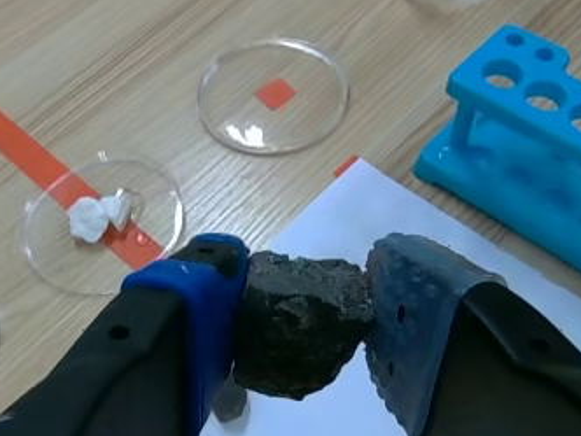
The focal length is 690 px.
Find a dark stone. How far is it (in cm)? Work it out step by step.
Pixel: (303, 321)
Endpoints: (237, 321), (364, 334)
Span in the image = sqrt((364 - 237)**2 + (334 - 321)**2) = 128 px
Physical span ~ 2.3 cm
Depth = focal length * physical span / span in the image = 690 * 2.3 / 128 = 12.4 cm
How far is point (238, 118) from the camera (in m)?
0.416
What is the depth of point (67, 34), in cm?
47.4
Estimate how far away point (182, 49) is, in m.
0.452
